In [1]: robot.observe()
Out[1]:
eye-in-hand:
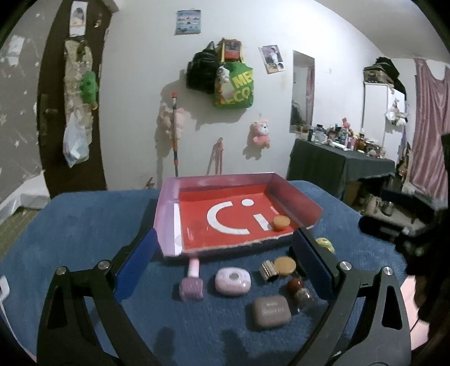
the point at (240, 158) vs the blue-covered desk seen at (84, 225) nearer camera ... blue-covered desk seen at (84, 225)
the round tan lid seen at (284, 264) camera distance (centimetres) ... 24
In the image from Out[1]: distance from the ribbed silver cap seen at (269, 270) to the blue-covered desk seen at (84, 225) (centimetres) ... 41
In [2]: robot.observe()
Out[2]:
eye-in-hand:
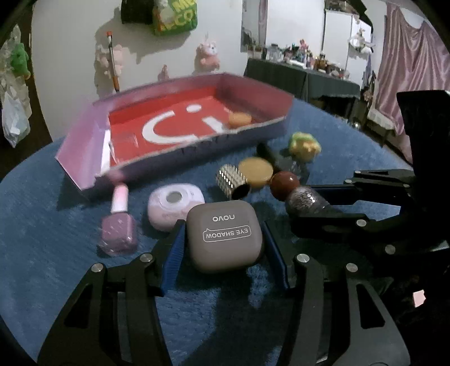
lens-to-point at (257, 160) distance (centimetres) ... 19
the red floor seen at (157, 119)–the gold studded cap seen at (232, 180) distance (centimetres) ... 23
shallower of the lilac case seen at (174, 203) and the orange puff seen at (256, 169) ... lilac case
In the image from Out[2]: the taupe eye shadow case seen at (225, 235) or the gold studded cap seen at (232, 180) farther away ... gold studded cap
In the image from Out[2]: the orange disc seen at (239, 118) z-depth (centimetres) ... 27
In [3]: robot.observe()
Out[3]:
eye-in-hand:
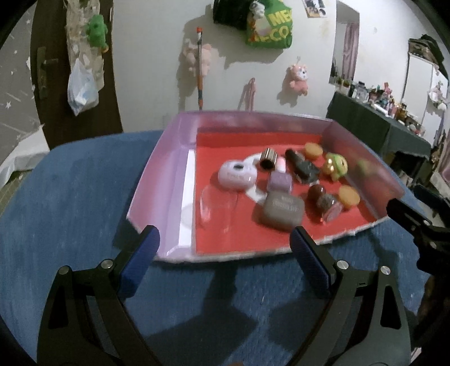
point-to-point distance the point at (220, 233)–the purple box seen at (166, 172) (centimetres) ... 10
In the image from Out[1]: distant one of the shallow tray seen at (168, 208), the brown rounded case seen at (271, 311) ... shallow tray
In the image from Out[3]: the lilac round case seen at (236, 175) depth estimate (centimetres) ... 22
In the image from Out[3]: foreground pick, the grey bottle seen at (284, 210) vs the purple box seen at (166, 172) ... grey bottle
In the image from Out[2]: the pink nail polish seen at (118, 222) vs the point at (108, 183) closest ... pink nail polish seen at (118, 222)
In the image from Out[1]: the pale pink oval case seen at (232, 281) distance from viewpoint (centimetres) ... 21
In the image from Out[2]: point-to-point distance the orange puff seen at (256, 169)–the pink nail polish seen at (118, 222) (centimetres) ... 14
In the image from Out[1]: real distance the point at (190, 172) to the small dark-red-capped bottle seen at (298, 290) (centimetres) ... 140
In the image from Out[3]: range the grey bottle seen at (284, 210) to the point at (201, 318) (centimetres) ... 14
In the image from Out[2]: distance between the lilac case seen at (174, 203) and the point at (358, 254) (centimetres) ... 18
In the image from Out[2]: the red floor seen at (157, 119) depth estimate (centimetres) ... 31
